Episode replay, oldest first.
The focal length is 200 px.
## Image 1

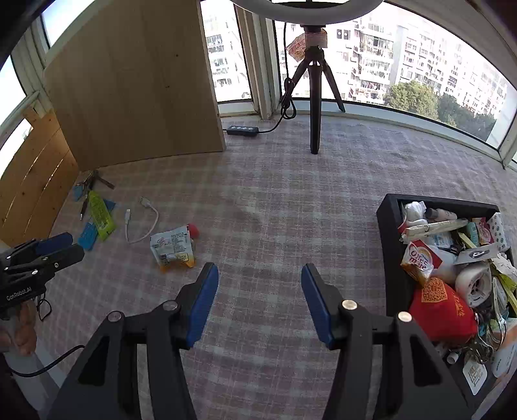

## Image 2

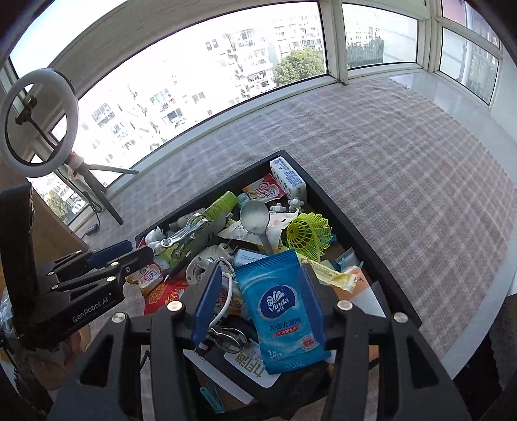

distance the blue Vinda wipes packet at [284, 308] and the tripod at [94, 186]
47.6 centimeters
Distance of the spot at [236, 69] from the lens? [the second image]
42.9 centimeters
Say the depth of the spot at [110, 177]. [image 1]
39.4 centimeters
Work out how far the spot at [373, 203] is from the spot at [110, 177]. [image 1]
56.9 centimeters
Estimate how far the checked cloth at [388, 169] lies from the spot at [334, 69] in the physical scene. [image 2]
41.9 centimeters
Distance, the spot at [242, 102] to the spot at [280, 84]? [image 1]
10.3 centimeters
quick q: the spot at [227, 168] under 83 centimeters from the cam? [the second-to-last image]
Yes
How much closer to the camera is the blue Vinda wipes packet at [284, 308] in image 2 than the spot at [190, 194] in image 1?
14.5 centimeters
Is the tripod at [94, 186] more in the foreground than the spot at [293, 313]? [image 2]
No
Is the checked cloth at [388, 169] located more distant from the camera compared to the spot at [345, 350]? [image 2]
Yes
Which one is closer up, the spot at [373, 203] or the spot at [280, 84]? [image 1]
The spot at [373, 203]
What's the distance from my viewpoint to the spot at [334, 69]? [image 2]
48.3 centimeters
